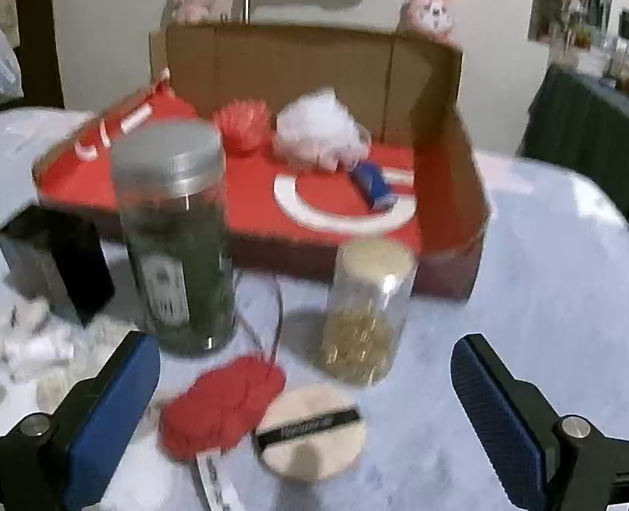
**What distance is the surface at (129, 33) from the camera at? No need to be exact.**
128 centimeters

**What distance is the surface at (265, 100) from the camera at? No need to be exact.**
49 centimeters

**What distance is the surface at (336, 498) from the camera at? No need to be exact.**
18 centimeters

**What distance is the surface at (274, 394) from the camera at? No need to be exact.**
21 centimeters

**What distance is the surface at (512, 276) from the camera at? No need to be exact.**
31 centimeters

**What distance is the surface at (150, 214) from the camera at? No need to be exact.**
18 centimeters

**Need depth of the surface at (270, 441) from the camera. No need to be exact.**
19 centimeters

